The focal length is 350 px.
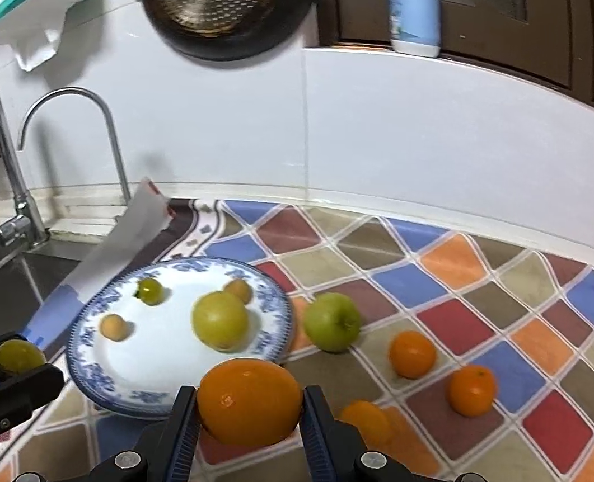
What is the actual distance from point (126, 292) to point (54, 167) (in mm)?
412

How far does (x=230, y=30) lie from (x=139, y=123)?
0.218 meters

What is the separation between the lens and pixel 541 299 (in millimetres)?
357

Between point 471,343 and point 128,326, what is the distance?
0.340 metres

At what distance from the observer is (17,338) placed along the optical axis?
12.6 cm

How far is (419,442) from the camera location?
0.208 meters

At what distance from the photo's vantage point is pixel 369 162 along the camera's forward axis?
0.423 m

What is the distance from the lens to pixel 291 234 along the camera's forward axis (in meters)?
0.458

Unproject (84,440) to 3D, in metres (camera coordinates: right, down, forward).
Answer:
(-0.159, 0.147, 0.192)

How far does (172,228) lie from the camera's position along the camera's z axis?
1.594 ft

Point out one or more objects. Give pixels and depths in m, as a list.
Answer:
- plate (94, 359): 0.257 m
- checkered mat (525, 421): 0.214 m
- green apple (332, 321): 0.269 m

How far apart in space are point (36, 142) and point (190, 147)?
369mm

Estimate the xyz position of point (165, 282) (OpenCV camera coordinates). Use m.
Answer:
(-0.147, 0.044, 0.366)

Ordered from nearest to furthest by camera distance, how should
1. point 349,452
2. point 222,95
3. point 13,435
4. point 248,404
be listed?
1. point 349,452
2. point 248,404
3. point 13,435
4. point 222,95

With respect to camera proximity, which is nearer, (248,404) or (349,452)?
(349,452)

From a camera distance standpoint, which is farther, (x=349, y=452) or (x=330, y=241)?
(x=330, y=241)

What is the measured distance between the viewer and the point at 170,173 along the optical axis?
0.502 meters

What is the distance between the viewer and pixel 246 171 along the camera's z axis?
472 mm
